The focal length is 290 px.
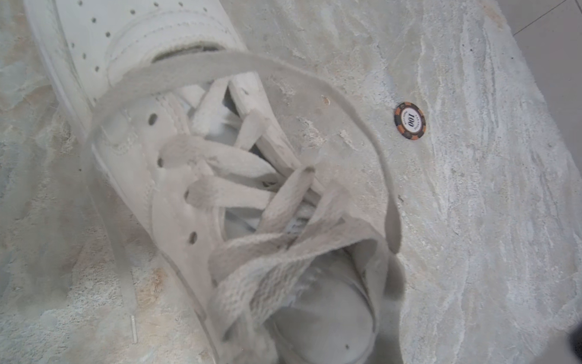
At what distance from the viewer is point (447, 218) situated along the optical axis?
32.8 cm

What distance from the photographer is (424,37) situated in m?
0.382

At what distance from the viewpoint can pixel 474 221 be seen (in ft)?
1.129

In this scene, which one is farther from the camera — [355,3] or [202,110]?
[355,3]

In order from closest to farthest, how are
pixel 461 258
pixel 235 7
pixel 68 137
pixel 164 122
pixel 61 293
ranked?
pixel 164 122
pixel 61 293
pixel 68 137
pixel 235 7
pixel 461 258

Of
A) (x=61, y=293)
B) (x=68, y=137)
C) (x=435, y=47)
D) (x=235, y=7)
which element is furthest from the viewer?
(x=435, y=47)

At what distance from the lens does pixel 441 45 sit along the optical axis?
39.4cm

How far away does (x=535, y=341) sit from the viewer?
1.113 ft

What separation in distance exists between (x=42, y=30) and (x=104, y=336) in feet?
0.548

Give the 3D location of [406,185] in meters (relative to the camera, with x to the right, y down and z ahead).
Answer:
(0.113, 0.005, 0.314)

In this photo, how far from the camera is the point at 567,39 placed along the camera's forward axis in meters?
0.472

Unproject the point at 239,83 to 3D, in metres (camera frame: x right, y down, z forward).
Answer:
(-0.026, -0.044, 0.142)

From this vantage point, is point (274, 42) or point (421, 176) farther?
point (421, 176)

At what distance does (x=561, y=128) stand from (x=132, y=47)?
0.581 metres

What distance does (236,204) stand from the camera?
111 mm

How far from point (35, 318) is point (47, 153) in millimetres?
101

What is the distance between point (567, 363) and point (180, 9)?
489mm

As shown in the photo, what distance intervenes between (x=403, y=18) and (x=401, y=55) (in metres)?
0.047

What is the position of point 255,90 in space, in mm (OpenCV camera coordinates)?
(-19, -41, 145)

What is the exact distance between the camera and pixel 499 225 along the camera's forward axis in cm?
36.0

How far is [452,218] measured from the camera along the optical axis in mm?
331

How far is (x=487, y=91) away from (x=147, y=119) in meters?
0.425

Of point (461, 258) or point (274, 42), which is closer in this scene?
point (274, 42)
